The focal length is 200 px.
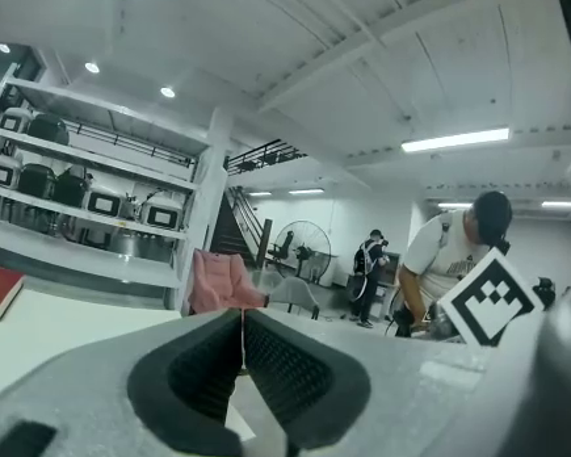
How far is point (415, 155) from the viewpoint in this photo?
9.715 feet

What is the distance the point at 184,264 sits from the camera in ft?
5.068

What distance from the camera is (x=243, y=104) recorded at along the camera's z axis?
2272 millimetres

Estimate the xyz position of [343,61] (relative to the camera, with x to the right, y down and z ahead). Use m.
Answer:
(0.586, -1.454, 1.436)

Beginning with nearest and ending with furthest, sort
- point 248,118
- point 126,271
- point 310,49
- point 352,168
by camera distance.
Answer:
point 126,271
point 310,49
point 248,118
point 352,168

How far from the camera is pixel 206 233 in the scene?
416.6cm

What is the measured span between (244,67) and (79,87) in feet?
19.710

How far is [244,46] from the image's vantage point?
151.8cm

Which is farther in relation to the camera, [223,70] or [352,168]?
[352,168]

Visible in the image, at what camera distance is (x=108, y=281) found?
1.547m

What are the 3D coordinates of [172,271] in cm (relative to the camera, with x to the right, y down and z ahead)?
(-111.1, 45.2, 175.9)

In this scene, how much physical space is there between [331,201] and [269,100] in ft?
11.914

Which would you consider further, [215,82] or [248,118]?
[248,118]

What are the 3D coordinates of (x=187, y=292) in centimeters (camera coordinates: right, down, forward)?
(-102.0, 70.3, 189.6)

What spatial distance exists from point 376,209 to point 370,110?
104.81 inches

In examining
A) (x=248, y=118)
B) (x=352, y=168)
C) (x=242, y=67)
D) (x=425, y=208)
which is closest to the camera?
(x=242, y=67)

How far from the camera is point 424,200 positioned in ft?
14.914

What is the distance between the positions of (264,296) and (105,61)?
3172 millimetres

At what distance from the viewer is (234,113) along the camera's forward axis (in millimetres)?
2260

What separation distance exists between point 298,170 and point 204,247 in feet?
9.644

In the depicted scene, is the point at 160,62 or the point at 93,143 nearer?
the point at 160,62

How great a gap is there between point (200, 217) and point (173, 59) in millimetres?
1942

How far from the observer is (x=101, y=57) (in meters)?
1.107
